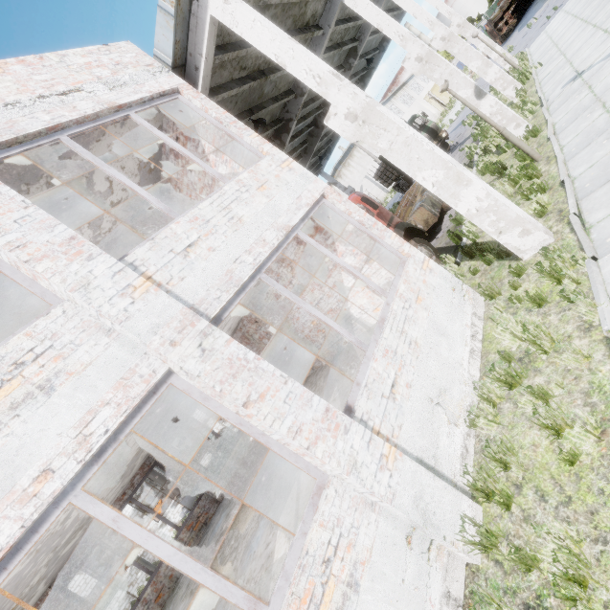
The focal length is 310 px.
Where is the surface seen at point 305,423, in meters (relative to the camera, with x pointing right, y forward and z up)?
(0.00, 3.44, -1.33)

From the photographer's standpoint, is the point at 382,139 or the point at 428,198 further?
the point at 428,198

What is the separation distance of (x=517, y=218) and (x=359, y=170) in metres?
41.5

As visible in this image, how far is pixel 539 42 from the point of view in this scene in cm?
1773

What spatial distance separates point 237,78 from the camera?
8.59 m

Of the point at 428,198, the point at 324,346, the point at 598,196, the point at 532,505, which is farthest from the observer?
the point at 428,198

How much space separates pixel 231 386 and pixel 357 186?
152 feet

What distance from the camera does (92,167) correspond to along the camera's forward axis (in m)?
5.78

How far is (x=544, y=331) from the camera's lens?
4.24m

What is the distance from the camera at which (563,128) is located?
325 inches

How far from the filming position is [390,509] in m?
3.47

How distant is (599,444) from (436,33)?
1773cm

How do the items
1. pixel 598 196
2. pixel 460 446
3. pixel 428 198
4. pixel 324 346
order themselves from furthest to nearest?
pixel 428 198
pixel 324 346
pixel 598 196
pixel 460 446

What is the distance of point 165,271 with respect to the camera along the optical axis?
3.91m

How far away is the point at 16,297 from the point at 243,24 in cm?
675

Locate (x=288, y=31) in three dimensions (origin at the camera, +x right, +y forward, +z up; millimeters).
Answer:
(-488, 9257, 8258)

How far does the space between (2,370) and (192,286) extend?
1.94m

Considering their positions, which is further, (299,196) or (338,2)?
(338,2)

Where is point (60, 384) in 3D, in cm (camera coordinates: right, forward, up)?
(-231, 289, -75)

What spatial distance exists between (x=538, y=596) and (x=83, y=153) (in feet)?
24.5

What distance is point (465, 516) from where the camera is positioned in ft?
11.5

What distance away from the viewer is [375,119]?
5633 millimetres
